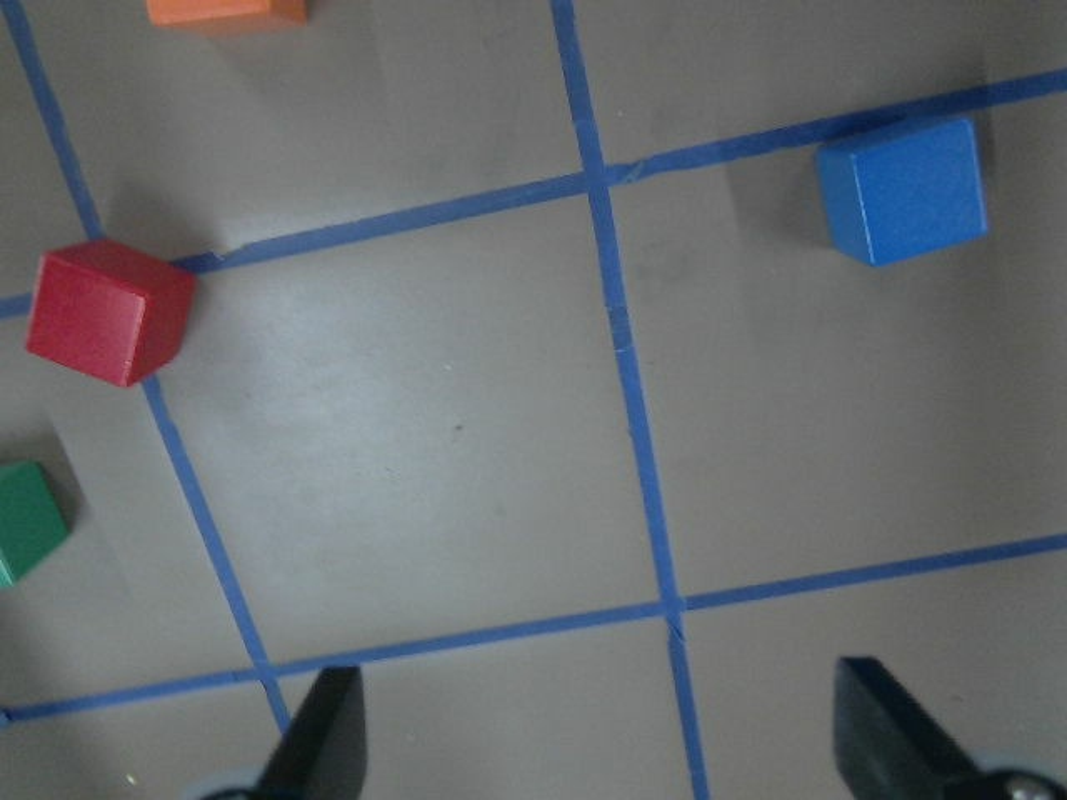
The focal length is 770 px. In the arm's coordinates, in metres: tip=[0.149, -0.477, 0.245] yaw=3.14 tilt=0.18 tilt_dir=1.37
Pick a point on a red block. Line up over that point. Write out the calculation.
Red block: at (109, 315)
Spot straight below the gripper: (578, 382)
Offset right in the picture: about -0.210 m
Offset up in the picture: about 0.047 m
Picture right, in the arm's axes = (cos(yaw), sin(yaw)) = (cos(3.14), sin(3.14)) = (-1.000, 0.002)
Picture up, in the arm's axes = (-sin(yaw), cos(yaw)) = (-0.002, -1.000)
Move = offset right * picture right + offset up * picture up = -0.210 * (-1.000, 0.002) + 0.047 * (-0.002, -1.000) = (0.210, -0.047) m
Target = tip + move = (0.149, -0.477) + (0.210, -0.047) = (0.359, -0.524) m
Length of the move = sqrt(0.210^2 + (-0.047)^2) = 0.215 m
Lined up before the move (within 0.02 m)? 0.215 >= 0.02, so no
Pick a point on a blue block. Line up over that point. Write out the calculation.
Blue block: at (902, 184)
Spot straight below the gripper: (578, 382)
Offset right in the picture: about 0.132 m
Offset up in the picture: about 0.098 m
Picture right, in the arm's axes = (cos(yaw), sin(yaw)) = (cos(3.14), sin(3.14)) = (-1.000, 0.002)
Picture up, in the arm's axes = (-sin(yaw), cos(yaw)) = (-0.002, -1.000)
Move = offset right * picture right + offset up * picture up = 0.132 * (-1.000, 0.002) + 0.098 * (-0.002, -1.000) = (-0.132, -0.098) m
Target = tip + move = (0.149, -0.477) + (-0.132, -0.098) = (0.017, -0.575) m
Length of the move = sqrt((-0.132)^2 + (-0.098)^2) = 0.164 m
Lined up before the move (within 0.02 m)? 0.164 >= 0.02, so no
